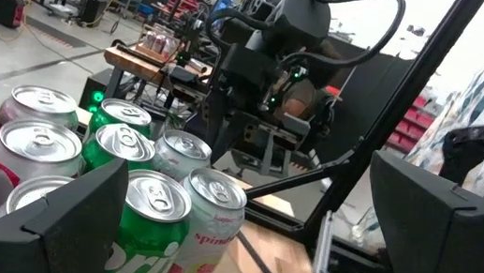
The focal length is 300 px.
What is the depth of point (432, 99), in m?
4.26
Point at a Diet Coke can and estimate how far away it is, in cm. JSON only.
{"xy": [33, 150], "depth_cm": 20.6}
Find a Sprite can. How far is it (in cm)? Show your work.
Position in the image: (118, 112)
Edges: (90, 119), (150, 118)
Size in the image = √((150 − 90)² + (119 − 118)²) = 60 px
Actual size ≈ 6.3 cm
Depth = focal length × actual size / size in the image = 300 × 6.3 / 60 = 31.5 cm
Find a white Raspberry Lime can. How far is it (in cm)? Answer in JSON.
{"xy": [218, 196], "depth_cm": 25.4}
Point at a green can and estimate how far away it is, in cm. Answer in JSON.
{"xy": [154, 224], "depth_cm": 19.7}
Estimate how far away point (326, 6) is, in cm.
35.6
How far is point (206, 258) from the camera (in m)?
0.26
